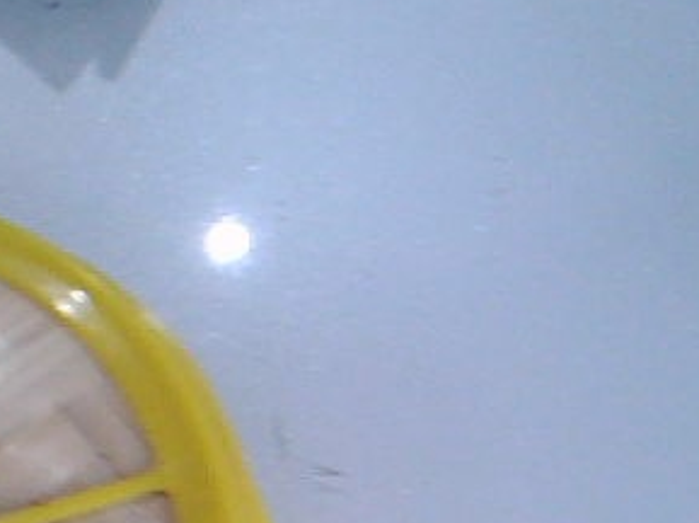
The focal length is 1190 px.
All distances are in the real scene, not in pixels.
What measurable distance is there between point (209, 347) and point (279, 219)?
6.2cm

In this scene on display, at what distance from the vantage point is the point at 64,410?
26.7cm

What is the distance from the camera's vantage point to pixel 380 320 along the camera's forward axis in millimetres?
461

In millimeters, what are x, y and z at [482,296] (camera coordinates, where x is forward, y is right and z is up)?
(469, 51, -14)

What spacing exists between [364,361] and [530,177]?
0.345 ft

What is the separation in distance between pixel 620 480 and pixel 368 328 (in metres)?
0.106

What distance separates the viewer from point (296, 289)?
0.463 meters

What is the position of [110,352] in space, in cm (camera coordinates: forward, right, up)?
(27.8, -5.7, -2.1)

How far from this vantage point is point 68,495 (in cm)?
25.9

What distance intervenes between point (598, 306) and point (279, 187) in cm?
13.1

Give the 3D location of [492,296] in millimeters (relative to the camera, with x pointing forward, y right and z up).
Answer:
(469, 54, -14)

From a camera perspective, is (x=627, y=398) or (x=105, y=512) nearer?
(x=105, y=512)

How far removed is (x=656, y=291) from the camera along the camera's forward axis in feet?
1.564

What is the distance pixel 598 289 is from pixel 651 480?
0.251 feet

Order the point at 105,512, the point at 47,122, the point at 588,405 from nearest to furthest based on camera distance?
the point at 105,512 → the point at 588,405 → the point at 47,122

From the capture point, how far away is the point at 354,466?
43.3 centimetres

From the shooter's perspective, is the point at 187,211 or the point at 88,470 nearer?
the point at 88,470

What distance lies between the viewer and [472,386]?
45.2 centimetres

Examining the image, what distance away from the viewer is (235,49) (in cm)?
51.0

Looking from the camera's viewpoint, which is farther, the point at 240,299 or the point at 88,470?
the point at 240,299

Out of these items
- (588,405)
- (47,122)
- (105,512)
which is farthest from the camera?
(47,122)

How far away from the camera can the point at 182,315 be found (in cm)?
45.3

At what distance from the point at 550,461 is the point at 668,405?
50mm
